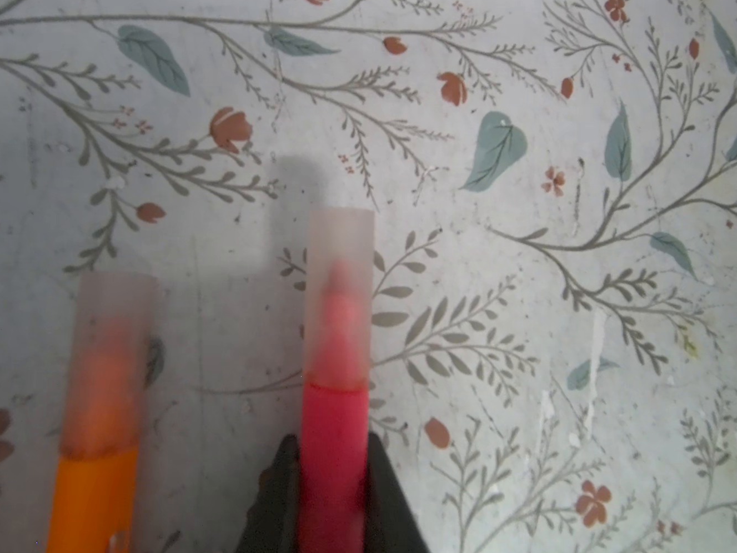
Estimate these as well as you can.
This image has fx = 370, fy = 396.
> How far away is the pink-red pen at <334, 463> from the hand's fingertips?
roughly 1.8 cm
